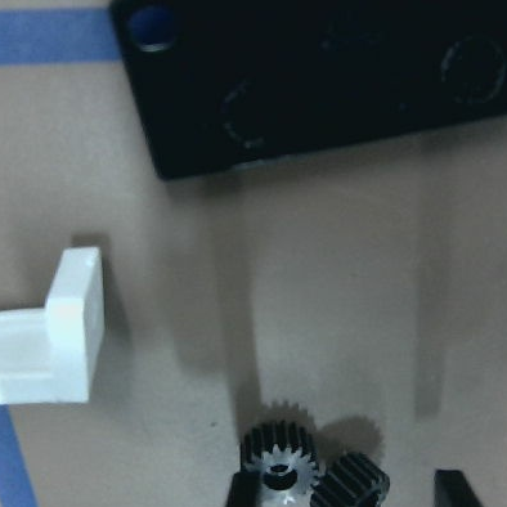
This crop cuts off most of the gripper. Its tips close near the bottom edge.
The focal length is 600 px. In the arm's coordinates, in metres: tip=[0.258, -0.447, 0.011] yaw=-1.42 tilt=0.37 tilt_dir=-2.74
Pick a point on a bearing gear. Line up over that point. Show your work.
Bearing gear: at (281, 452)
Where the gripper would land: (342, 481)
Offset right in the picture ≈ -0.016 m
Offset up in the picture ≈ 0.013 m
Picture right, in the arm's axes = (cos(yaw), sin(yaw)) = (cos(-1.42), sin(-1.42)) = (0.150, -0.989)
Picture up, in the arm's axes = (-sin(yaw), cos(yaw)) = (0.989, 0.150)
Move = offset right × picture right + offset up × picture up = -0.016 × (0.150, -0.989) + 0.013 × (0.989, 0.150) = (0.010, 0.018) m
New position = tip + move = (0.258, -0.447) + (0.010, 0.018) = (0.268, -0.429) m
Length of the move = √(0.010² + 0.018²) = 0.021 m
Lined up before moving (within 0.02 m)? 0.021 ≥ 0.02, so no
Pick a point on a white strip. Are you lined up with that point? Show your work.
White strip: at (28, 353)
Where the gripper would land: (342, 481)
Offset right in the picture ≈ -0.072 m
Offset up in the picture ≈ 0.053 m
Picture right, in the arm's axes = (cos(yaw), sin(yaw)) = (cos(-1.42), sin(-1.42)) = (0.150, -0.989)
Picture up, in the arm's axes = (-sin(yaw), cos(yaw)) = (0.989, 0.150)
Move = offset right × picture right + offset up × picture up = -0.072 × (0.150, -0.989) + 0.053 × (0.989, 0.150) = (0.042, 0.079) m
New position = tip + move = (0.258, -0.447) + (0.042, 0.079) = (0.300, -0.368) m
Length of the move = √(0.042² + 0.079²) = 0.089 m
Lined up (within 0.02 m)? 0.089 ≥ 0.02, so no
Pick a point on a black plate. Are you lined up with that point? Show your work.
Black plate: at (349, 70)
Where the gripper would land: (342, 481)
Offset right in the picture ≈ -0.001 m
Offset up in the picture ≈ 0.110 m
Picture right, in the arm's axes = (cos(yaw), sin(yaw)) = (cos(-1.42), sin(-1.42)) = (0.150, -0.989)
Picture up, in the arm's axes = (-sin(yaw), cos(yaw)) = (0.989, 0.150)
Move = offset right × picture right + offset up × picture up = -0.001 × (0.150, -0.989) + 0.110 × (0.989, 0.150) = (0.109, 0.017) m
New position = tip + move = (0.258, -0.447) + (0.109, 0.017) = (0.367, -0.430) m
Length of the move = √(0.109² + 0.017²) = 0.110 m
Lined up (within 0.02 m)? 0.110 ≥ 0.02, so no
